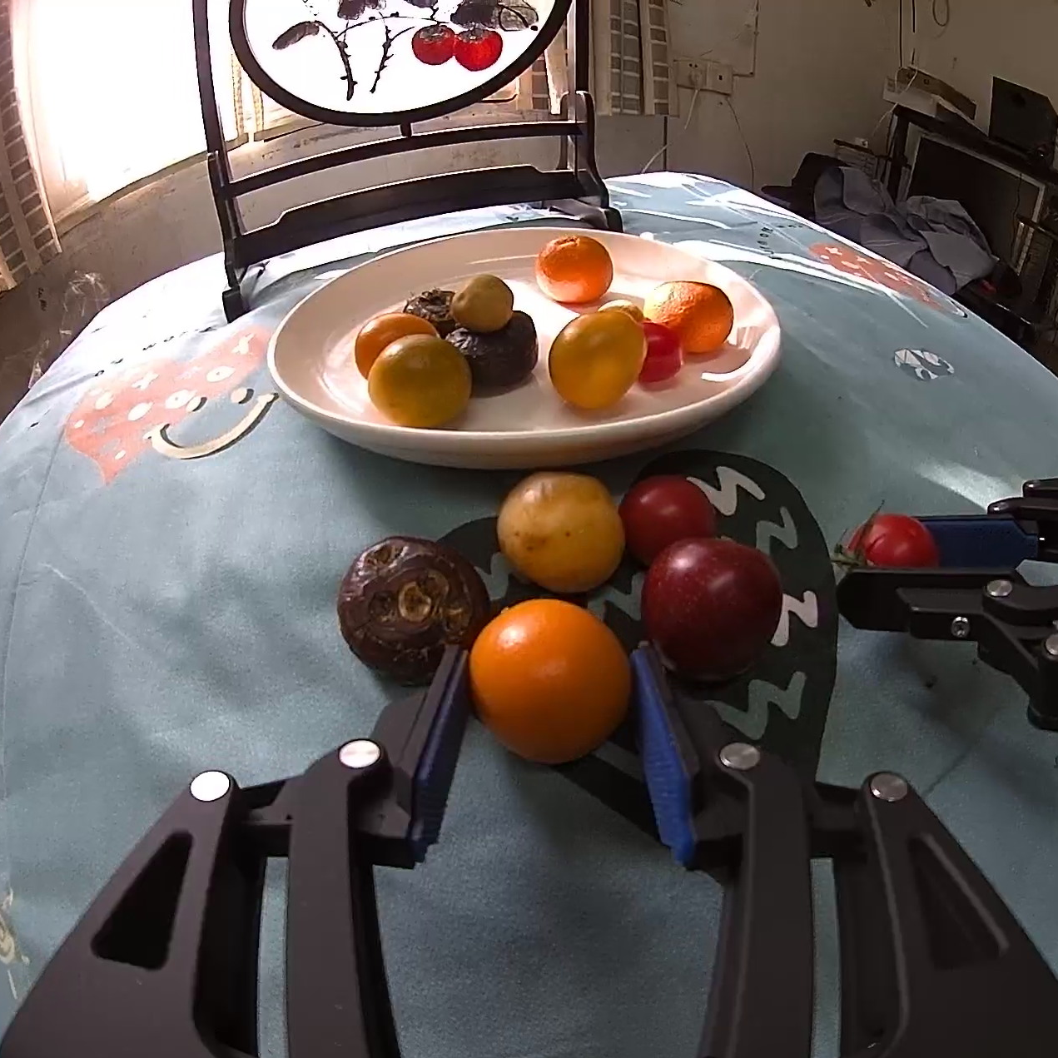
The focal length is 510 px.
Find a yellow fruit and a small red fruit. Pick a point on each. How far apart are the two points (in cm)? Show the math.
Yellow fruit: pixel (561, 529), depth ≈ 13.8 cm
Small red fruit: pixel (665, 516), depth ≈ 14.8 cm
Difference in the image plane ≈ 3.1 cm
Depth difference = 14.8 − 13.8 = 1.0 cm
Total distance = √(difference in the image plane² + depth difference²) = √(3.1² + 1.0²) = 3.3 cm
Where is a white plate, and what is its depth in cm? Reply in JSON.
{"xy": [324, 358], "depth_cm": 23.7}
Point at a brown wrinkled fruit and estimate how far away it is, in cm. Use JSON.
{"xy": [411, 603], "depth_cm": 13.2}
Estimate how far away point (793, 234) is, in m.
0.411
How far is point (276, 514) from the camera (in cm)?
17.9
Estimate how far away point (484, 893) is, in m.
0.097
